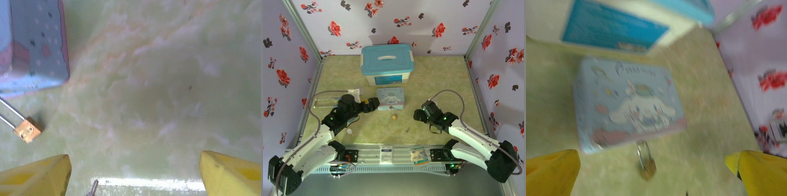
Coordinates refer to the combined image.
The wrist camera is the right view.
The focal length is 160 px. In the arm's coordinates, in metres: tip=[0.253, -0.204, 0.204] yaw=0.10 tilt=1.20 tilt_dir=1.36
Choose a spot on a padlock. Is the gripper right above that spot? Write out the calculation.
Padlock: at (648, 165)
Spot straight below the gripper: (574, 177)
Error right in the picture: about 0.109 m
Error up in the picture: about 0.026 m
Picture right, in the arm's axes = (cos(yaw), sin(yaw)) = (cos(0.10), sin(0.10)) = (0.995, 0.100)
Picture up, in the arm's axes = (-sin(yaw), cos(yaw)) = (-0.100, 0.995)
Move = error right * picture right + error up * picture up = 0.109 * (0.995, 0.100) + 0.026 * (-0.100, 0.995) = (0.106, 0.037) m
New position = tip + move = (0.253, -0.204) + (0.106, 0.037) = (0.359, -0.167) m
Length of the move = sqrt(0.106^2 + 0.037^2) = 0.112 m
Lined up (within 0.02 m)? 0.112 >= 0.02, so no
